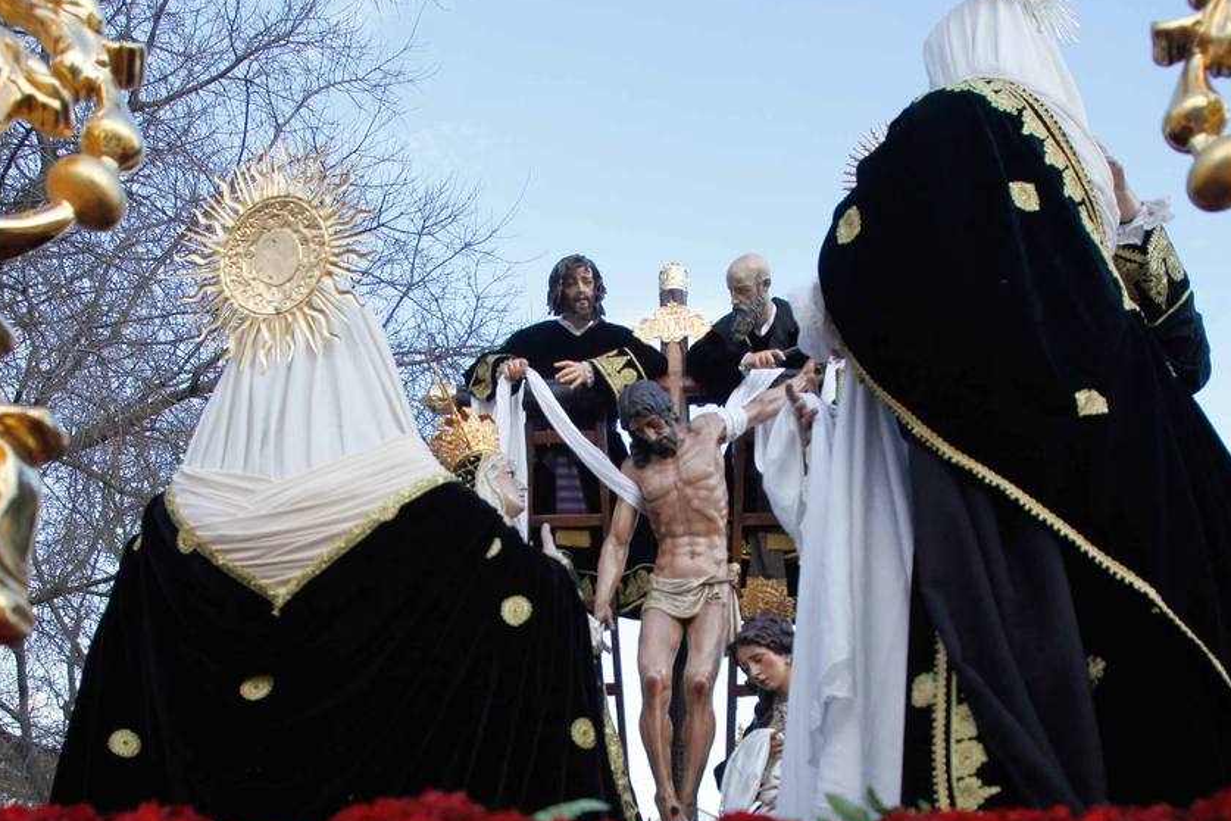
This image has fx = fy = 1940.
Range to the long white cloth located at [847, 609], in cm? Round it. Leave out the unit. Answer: 454
